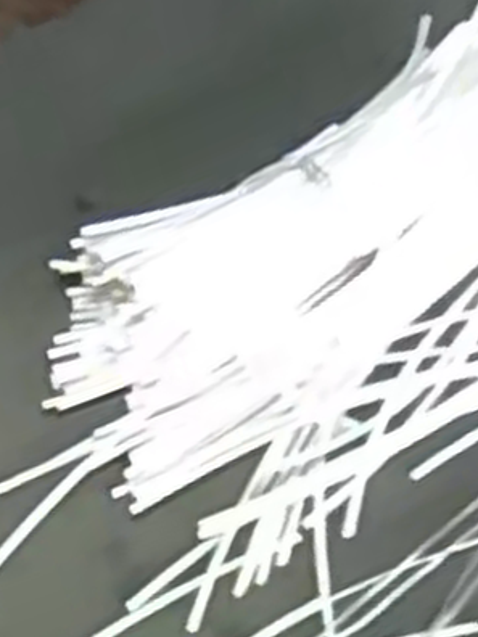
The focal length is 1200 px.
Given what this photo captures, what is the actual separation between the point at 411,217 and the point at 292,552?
0.601 ft

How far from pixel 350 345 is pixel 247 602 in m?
0.14

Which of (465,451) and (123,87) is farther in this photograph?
(123,87)

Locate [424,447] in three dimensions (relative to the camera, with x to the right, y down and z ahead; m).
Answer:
(0.083, 0.059, 0.551)

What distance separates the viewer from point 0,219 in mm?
604

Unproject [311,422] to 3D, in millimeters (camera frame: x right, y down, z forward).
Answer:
(32, 47, 547)

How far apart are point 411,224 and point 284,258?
0.07 meters

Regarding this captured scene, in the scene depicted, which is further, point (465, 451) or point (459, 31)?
point (459, 31)

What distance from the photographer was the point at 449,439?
55.8 centimetres

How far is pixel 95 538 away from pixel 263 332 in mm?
126

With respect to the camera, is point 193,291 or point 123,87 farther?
point 123,87

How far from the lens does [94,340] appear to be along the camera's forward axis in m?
0.56

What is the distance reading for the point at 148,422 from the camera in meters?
0.55

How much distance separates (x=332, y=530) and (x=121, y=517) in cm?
9.2

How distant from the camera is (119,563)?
0.52m

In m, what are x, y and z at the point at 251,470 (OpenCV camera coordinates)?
(0.006, 0.067, 0.533)

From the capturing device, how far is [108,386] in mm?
559

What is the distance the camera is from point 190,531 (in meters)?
0.52

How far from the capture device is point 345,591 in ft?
1.68

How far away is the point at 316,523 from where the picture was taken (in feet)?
1.72

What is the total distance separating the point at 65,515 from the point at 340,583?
0.406ft
